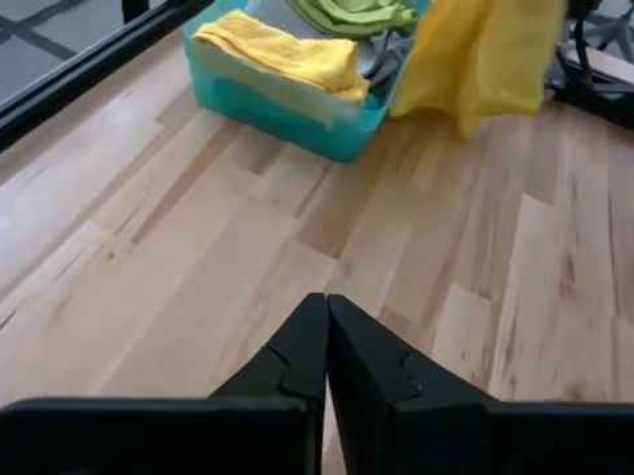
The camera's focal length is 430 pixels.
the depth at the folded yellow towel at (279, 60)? 14.3 inches
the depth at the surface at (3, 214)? 11.6 inches
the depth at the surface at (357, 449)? 3.0 inches
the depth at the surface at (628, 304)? 14.8 inches
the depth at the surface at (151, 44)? 17.4 inches
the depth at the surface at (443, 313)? 13.0 inches
